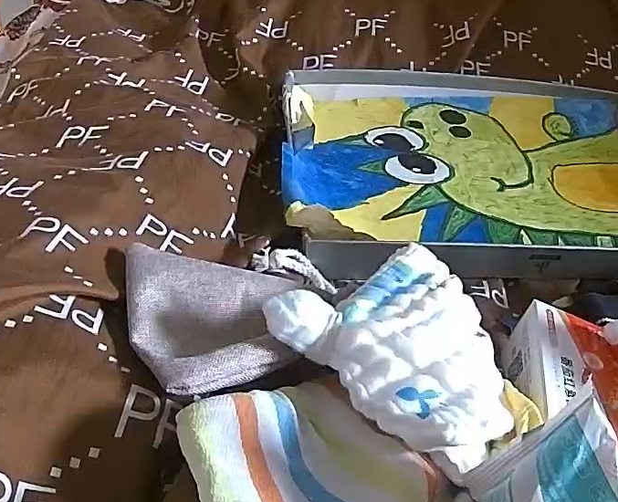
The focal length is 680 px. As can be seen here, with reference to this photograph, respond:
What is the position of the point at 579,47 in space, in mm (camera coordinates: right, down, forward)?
(304, -238, 710)

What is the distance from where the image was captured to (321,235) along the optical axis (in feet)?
1.456

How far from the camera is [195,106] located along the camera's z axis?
1.872 feet

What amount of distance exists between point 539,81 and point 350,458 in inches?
19.81

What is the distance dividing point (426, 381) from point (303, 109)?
34.1cm

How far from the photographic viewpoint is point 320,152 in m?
0.583

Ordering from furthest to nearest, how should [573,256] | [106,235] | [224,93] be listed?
[224,93], [573,256], [106,235]

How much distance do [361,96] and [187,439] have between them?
46.5cm

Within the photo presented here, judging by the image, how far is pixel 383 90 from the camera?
65.0cm

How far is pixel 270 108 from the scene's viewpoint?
2.002 ft

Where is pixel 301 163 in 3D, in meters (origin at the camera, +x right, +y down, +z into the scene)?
(-0.005, -0.068, 0.529)

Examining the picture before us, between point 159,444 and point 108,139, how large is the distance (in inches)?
10.58

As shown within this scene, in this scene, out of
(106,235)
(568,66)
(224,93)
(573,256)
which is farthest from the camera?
(568,66)

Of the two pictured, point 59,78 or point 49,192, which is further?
point 59,78

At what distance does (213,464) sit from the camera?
238 millimetres

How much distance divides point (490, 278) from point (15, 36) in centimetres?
58.4

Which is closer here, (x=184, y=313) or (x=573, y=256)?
(x=184, y=313)

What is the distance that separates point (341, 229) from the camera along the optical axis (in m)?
0.437

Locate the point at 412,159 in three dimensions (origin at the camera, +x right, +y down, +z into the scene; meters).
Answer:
(0.089, -0.080, 0.584)

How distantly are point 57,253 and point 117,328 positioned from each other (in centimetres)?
5.0

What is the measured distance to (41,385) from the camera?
274mm

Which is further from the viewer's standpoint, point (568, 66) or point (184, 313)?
point (568, 66)

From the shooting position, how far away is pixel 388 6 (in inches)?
27.88
